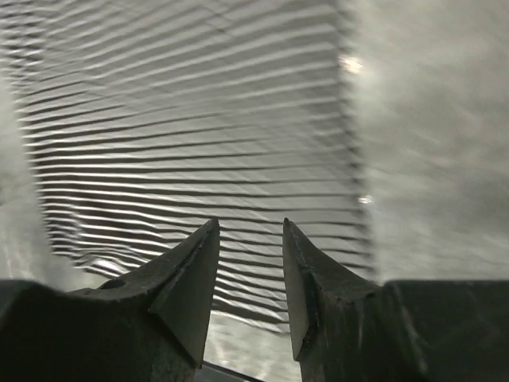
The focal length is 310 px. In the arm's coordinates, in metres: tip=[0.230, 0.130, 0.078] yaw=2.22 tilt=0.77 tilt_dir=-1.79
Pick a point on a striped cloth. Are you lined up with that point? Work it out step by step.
Striped cloth: pixel (199, 119)
Spot straight below the gripper: (310, 189)
Offset right in the picture ~ -0.093 m
Offset up in the picture ~ 0.040 m
Picture right, in the arm's axes = (cos(yaw), sin(yaw)) = (cos(2.22), sin(2.22)) = (-0.605, 0.797)
Picture up, in the arm's axes = (-sin(yaw), cos(yaw)) = (-0.797, -0.605)
Move = offset right * picture right + offset up * picture up = -0.093 * (-0.605, 0.797) + 0.040 * (-0.797, -0.605) = (0.024, -0.098) m
Goal = tip + move = (0.230, 0.130) + (0.024, -0.098) = (0.254, 0.032) m
Length of the move = sqrt(0.024**2 + (-0.098)**2) = 0.101 m
Lined up (within 0.02 m)? 0.101 >= 0.02, so no
